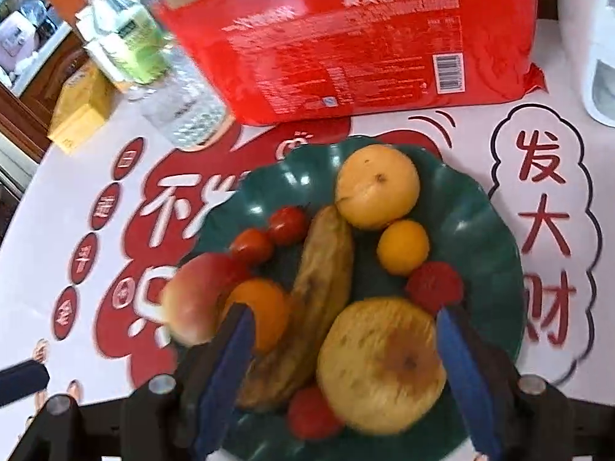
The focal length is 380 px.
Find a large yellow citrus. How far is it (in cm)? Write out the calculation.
Location: (376, 186)
Edges: (337, 206), (414, 165)
Apparent span = √((414 - 337)² + (206 - 165)²) = 87 px
Physical span ≈ 5.5 cm
Depth = focal length · physical span / apparent span = 380 · 5.5 / 87 = 24.0 cm
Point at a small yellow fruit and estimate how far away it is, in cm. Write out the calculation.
Location: (403, 248)
Edges: (383, 267), (423, 226)
Apparent span = √((423 - 383)² + (267 - 226)²) = 57 px
Physical span ≈ 3.5 cm
Depth = focal length · physical span / apparent span = 380 · 3.5 / 57 = 23.3 cm
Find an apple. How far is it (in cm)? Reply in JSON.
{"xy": [194, 297], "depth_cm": 20.6}
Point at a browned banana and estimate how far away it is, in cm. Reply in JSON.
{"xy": [308, 306], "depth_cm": 20.9}
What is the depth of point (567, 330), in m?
0.20
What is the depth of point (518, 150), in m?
0.27
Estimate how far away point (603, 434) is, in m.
0.06
